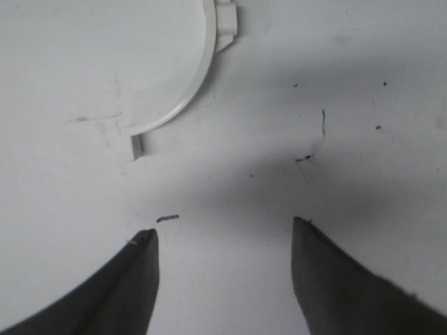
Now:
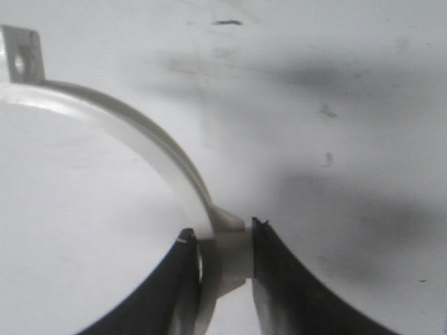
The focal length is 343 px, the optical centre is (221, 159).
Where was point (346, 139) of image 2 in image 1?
out of view
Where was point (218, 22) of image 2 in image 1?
out of view
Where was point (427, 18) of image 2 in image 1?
out of view
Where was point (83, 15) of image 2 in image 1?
out of view
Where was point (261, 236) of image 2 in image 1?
on the gripper
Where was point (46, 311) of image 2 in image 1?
out of view
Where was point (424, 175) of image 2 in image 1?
out of view
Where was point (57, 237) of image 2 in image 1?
out of view
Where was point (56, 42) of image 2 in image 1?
out of view
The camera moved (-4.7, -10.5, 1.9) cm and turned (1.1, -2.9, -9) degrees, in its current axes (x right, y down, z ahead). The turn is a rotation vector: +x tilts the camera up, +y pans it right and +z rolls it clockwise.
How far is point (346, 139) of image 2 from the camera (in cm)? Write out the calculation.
In image 1: out of view, so can't triangulate
Depth by eye ≈ 18.9 cm
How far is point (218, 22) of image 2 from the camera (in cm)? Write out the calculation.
In image 1: out of view, so can't triangulate
Depth by eye ≈ 18.3 cm
